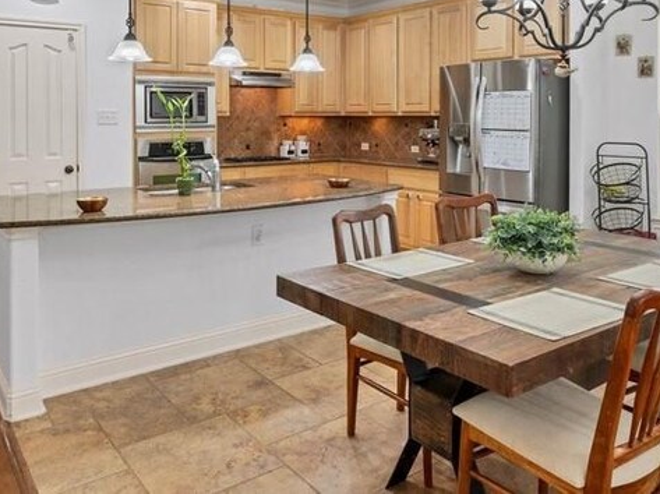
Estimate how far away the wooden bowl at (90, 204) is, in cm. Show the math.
Endpoints: (75, 202), (108, 200)
Real size ~ 14.9 cm
Size in the image = sqrt((108 - 75)**2 + (202 - 200)**2) = 33 px
Focal length ~ 650 px
Depth = focal length * real size / size in the image = 650 * 14.9 / 33 = 293.5 cm
